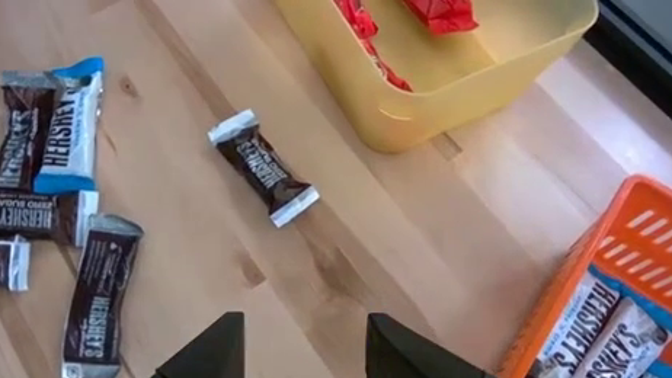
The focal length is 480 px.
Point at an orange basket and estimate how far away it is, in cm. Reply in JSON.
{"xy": [659, 244], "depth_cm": 23.2}
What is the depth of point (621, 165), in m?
0.284
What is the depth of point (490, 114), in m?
0.295
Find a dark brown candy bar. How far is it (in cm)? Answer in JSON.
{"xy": [106, 263], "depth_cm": 25.1}
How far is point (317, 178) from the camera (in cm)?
27.9
